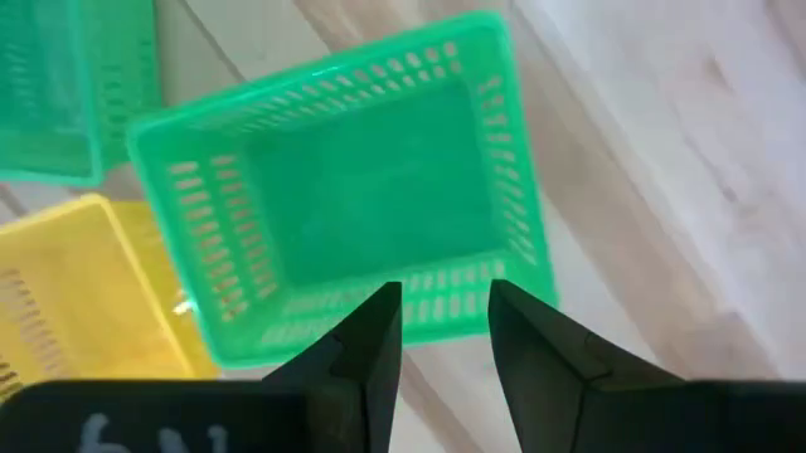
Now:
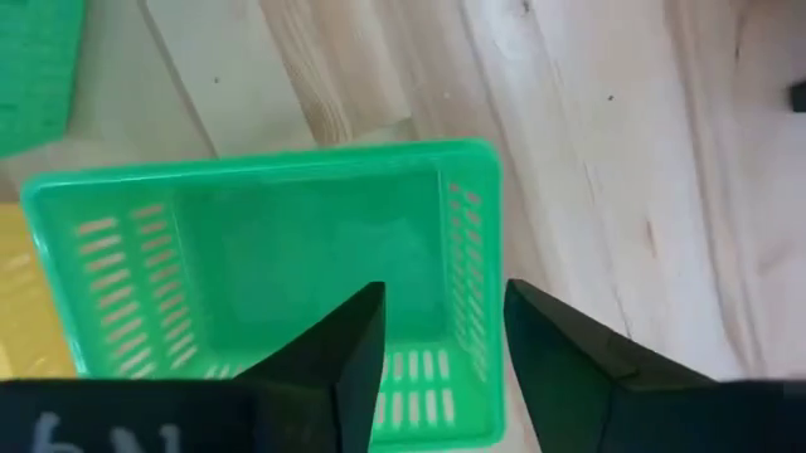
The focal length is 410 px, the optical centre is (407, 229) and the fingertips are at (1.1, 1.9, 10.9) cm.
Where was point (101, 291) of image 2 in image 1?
[197, 223]
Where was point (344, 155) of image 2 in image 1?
[357, 54]
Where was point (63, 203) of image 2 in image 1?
[155, 142]
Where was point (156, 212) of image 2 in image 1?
[229, 162]
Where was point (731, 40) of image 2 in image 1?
out of view
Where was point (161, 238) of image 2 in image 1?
[238, 184]
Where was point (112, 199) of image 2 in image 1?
[193, 149]
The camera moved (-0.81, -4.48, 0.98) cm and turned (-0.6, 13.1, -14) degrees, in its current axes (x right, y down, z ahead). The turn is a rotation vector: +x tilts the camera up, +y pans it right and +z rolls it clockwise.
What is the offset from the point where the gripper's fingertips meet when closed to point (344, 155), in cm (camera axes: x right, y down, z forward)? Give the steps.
Same point in image 1: (357, 54)
Lens distortion: small
With the camera's turn undone = (357, 54) rotated by (0.6, -13.1, 14) degrees = (306, 22)
Shift in y = 22 - 155 = -133 px
Pixels from centre = 22 - 229 = -207 px
Depth = (focal length × move down - pixels from centre × move ahead) / shift = (410 × (-4.48) - (-207) × 0.98) / (-133) = (-1836.8 - (-202.86)) / (-133) = -1633.94 / (-133) = 12.3 cm
Right of the camera = (x - centre x) × depth / focal length = (344 - 407) × 12.3 / 410 = -1.9 cm
Down from the camera = (y - centre y) × depth / focal length = (155 - 229) × 12.3 / 410 = -2.2 cm
From the fingertips = (right, down, depth) - fingertips = (-1.9, -2.2, 12.3) - (1.1, 1.9, 10.9) = (-3.0, -4.1, 1.4) cm
Would closing now pinch that exact spot? no
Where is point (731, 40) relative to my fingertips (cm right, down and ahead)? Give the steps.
Same point in image 1: out of view, so can't triangulate
Estimated depth ≈ 16.8 cm
Right of the camera = (x - centre x) × depth / focal length = (731 - 407) × 16.8 / 410 = 13.3 cm
Down from the camera = (y - centre y) × depth / focal length = (40 - 229) × 16.8 / 410 = -7.7 cm
From the fingertips = (right, down, depth) - fingertips = (13.3, -7.7, 16.8) - (1.1, 1.9, 10.9) = (12.2, -9.6, 5.9) cm
Would closing now pinch that exact spot? no
